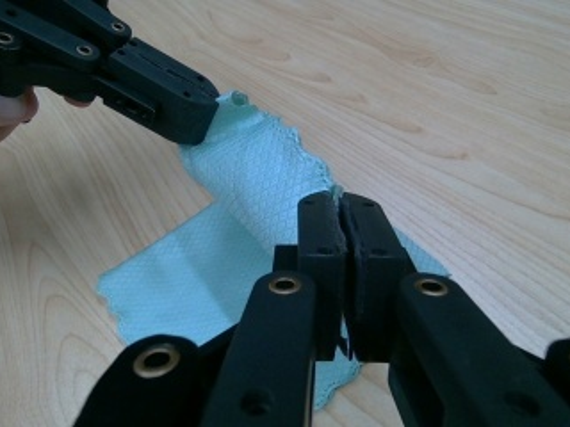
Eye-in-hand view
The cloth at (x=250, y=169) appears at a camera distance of 13.9cm.
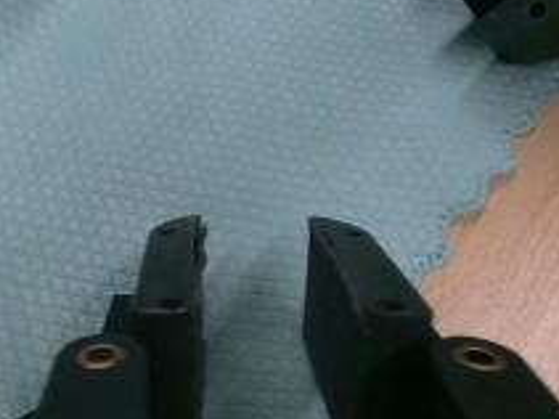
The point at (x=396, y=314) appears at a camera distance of 7.2cm.
